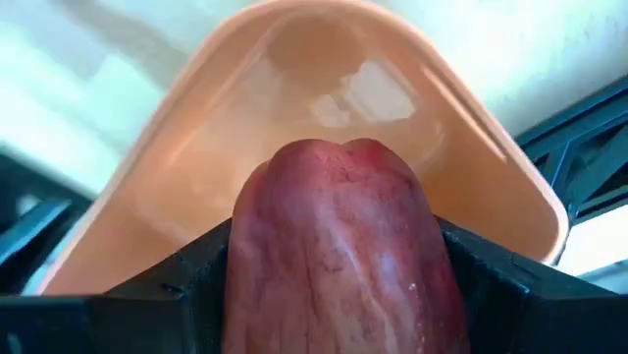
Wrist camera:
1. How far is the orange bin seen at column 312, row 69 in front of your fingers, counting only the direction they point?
2.6 inches
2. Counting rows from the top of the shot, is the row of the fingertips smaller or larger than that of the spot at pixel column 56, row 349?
smaller
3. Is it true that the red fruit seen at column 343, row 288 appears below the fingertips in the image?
yes
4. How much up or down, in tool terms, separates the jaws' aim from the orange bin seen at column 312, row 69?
2.0 inches up
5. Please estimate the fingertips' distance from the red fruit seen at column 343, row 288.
1.8 inches
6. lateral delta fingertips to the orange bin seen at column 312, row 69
0.4 inches left
